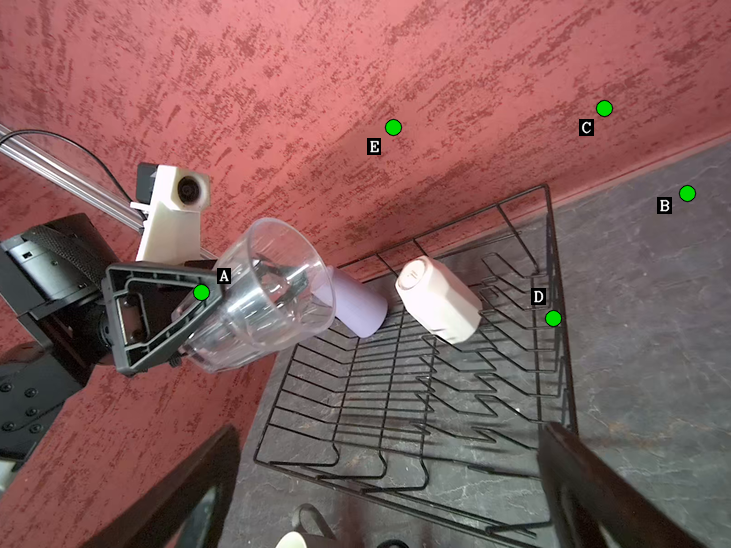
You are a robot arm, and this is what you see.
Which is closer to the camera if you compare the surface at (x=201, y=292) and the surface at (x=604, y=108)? the surface at (x=201, y=292)
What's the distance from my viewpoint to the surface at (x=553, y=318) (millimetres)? around 373 mm
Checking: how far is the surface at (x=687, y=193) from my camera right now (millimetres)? around 338 mm
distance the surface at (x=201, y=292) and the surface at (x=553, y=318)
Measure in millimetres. around 382 mm
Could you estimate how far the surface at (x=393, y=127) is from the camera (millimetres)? around 444 mm
